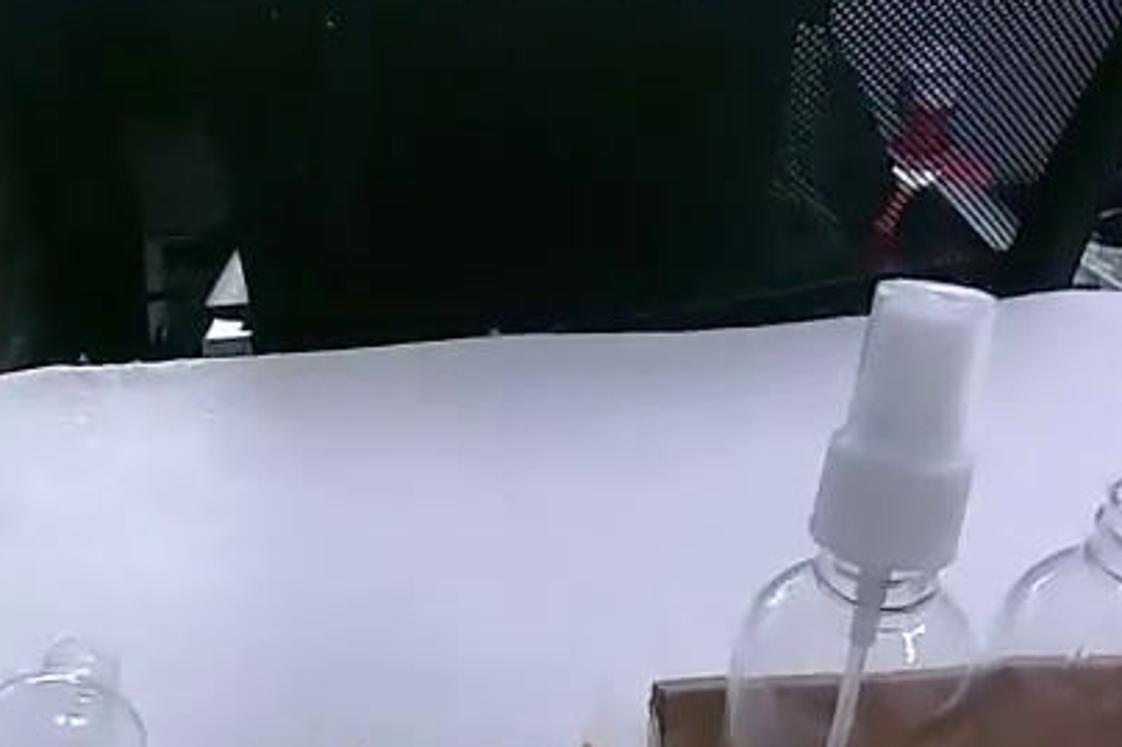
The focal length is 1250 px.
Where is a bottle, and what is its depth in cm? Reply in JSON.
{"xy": [820, 742], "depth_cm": 21.6}
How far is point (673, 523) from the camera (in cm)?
39.4
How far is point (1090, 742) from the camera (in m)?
0.233
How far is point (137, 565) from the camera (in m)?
0.384
